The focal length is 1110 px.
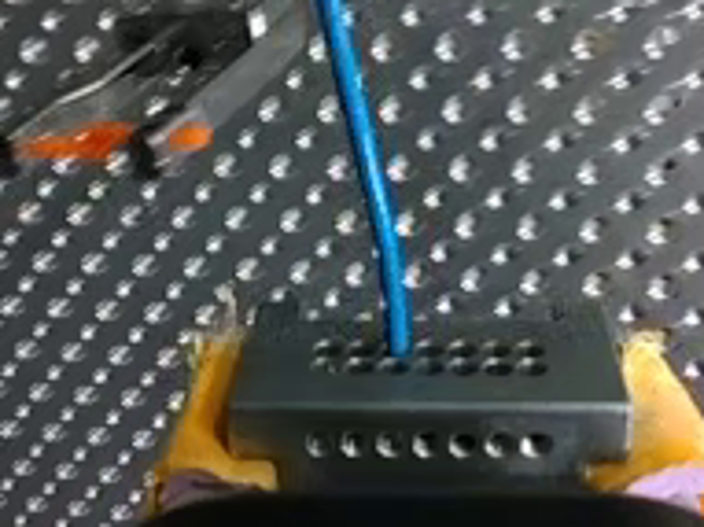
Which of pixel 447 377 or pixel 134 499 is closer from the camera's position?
pixel 447 377

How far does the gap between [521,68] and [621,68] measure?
0.028 metres

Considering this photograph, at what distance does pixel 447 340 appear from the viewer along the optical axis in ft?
0.404

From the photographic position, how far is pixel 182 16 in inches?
8.20

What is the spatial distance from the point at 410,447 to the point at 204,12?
0.388 ft

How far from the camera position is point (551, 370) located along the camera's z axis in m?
0.117

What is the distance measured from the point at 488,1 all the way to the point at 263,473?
0.735ft

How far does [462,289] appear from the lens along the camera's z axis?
364mm

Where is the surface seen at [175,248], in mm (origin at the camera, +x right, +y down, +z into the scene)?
(-62, -5, 391)

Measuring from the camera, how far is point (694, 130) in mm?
313

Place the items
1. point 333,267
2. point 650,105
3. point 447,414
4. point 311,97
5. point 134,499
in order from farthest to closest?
point 134,499, point 333,267, point 311,97, point 650,105, point 447,414

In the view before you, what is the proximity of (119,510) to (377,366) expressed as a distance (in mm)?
377

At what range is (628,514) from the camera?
8.2 cm

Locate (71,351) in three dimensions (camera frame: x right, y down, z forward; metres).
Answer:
(-0.107, 0.034, 0.434)

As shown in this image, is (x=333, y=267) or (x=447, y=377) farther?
(x=333, y=267)

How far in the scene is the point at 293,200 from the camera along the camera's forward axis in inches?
14.40

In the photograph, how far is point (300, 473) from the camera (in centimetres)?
11.7

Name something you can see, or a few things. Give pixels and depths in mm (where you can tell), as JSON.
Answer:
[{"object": "blue cable", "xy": [352, 105]}, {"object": "orange-marked clip", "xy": [211, 90], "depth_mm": 183}, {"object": "dark perforated connector", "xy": [436, 440], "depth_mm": 115}]
